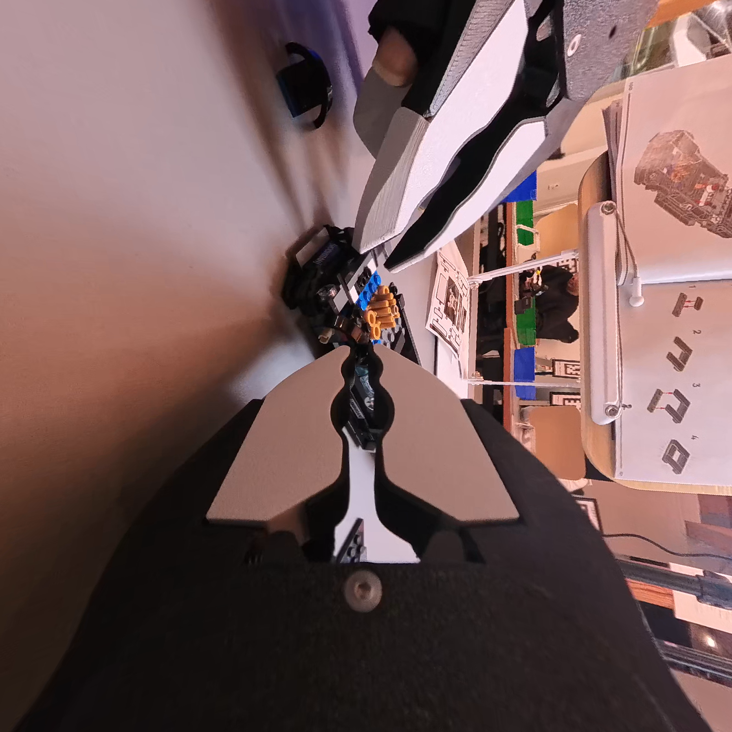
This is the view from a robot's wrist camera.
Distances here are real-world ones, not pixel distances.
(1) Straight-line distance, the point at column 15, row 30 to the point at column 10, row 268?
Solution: In the real scene, the point at column 15, row 30 and the point at column 10, row 268 are separated by 52 millimetres, point to point.
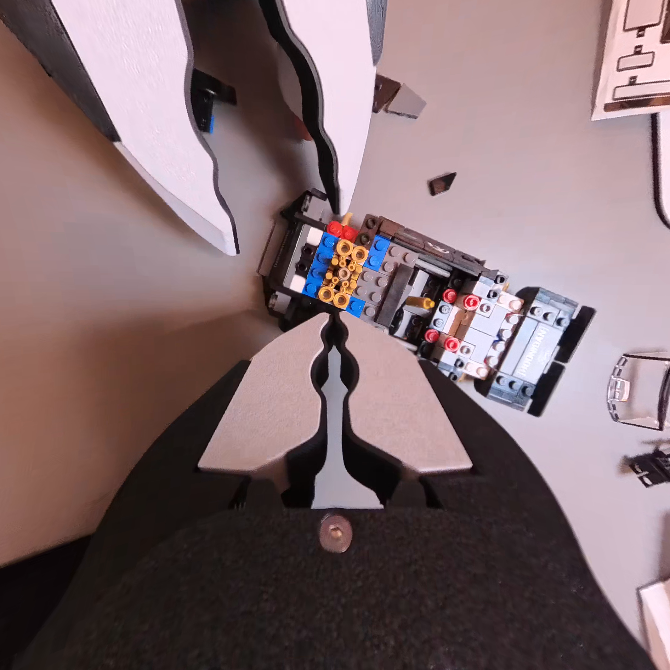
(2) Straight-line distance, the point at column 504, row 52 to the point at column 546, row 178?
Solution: In the real scene, the point at column 504, row 52 and the point at column 546, row 178 are separated by 70 millimetres, point to point.
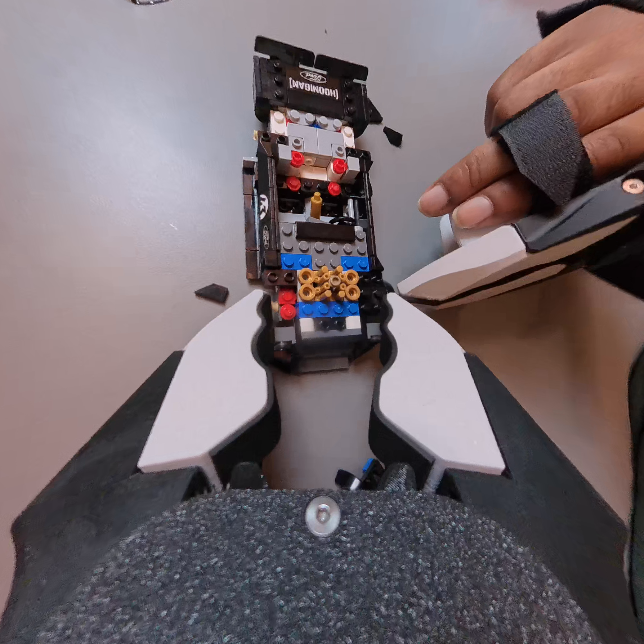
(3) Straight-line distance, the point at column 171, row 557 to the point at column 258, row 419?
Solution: In the real scene, the point at column 171, row 557 and the point at column 258, row 419 are separated by 29 millimetres, point to point.
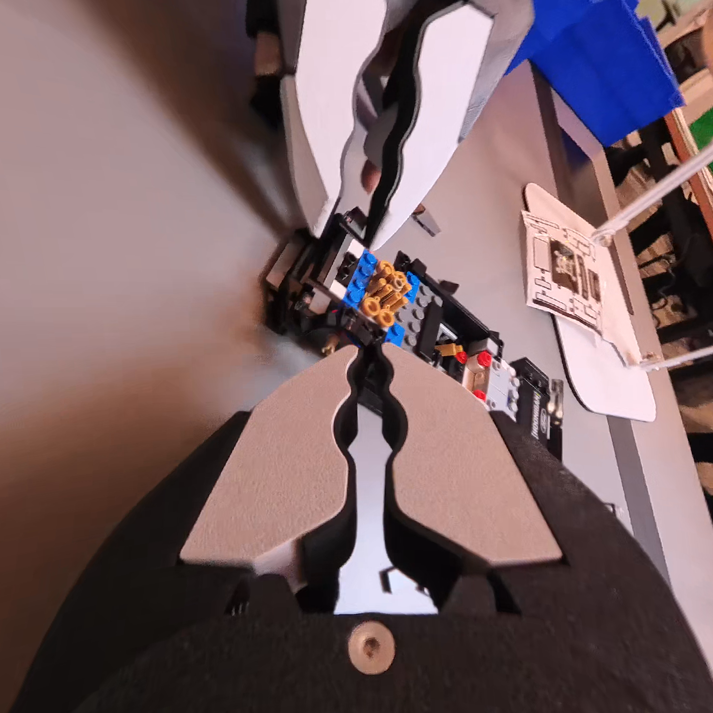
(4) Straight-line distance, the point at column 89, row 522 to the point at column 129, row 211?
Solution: In the real scene, the point at column 89, row 522 and the point at column 129, row 211 are separated by 104 millimetres, point to point.
